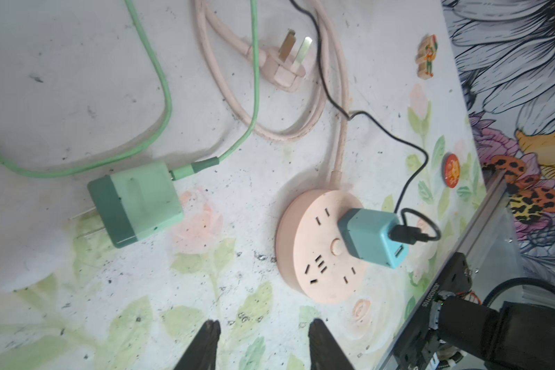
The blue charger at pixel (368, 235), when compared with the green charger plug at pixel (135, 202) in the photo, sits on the right.
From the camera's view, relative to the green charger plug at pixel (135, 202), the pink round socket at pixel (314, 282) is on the right.
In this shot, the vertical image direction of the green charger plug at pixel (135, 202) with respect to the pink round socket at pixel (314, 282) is up.
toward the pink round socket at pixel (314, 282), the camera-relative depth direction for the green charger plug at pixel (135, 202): farther
